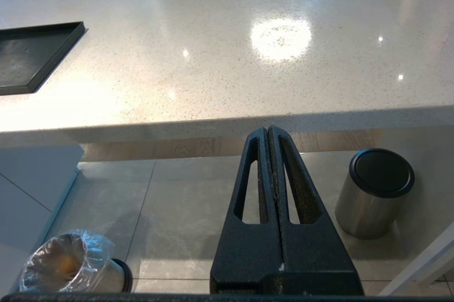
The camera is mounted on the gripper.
**Facing the lens head-on, would the trash bin at 71,265 be off to your right or left?**
right

**If the camera swivels sideways, in which direction, right or left, is the tray at 15,55 lost before it is ever centred?**
right

**To grab the trash bin at 71,265, should the gripper move toward the left or right side of the image?**
left

